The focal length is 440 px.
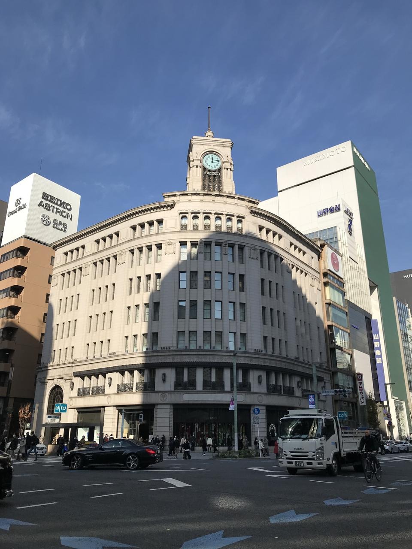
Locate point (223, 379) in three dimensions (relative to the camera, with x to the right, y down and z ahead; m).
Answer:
(1.79, 10.82, 45.81)

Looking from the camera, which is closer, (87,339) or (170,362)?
(170,362)

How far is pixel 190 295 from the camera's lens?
48812 mm

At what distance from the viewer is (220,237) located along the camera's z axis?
51.4 m

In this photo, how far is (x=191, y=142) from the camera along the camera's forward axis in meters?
60.6

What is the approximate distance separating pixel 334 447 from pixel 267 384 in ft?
100

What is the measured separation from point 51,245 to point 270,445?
4240 centimetres

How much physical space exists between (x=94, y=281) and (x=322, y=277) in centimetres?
3478

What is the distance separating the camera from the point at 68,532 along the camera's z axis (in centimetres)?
786

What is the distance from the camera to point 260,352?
159 feet

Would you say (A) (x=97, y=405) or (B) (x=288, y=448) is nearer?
(B) (x=288, y=448)

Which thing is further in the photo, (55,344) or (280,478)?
(55,344)

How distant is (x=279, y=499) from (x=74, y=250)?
5606cm

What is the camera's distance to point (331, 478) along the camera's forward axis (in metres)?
17.4

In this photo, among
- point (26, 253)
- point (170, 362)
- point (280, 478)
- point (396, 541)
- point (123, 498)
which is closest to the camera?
point (396, 541)

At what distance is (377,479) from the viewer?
51.9ft

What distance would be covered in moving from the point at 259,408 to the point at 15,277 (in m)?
42.2

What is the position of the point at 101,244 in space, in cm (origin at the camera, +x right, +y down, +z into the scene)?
(-1375, -392, 5844)

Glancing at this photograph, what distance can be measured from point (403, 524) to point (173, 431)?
37.9 metres

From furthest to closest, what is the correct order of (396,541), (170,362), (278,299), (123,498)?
(278,299), (170,362), (123,498), (396,541)

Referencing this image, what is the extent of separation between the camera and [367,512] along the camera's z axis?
9.59 m

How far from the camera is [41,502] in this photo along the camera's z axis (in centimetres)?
1102

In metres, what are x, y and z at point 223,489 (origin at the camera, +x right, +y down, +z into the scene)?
(0.53, 6.43, 13.27)
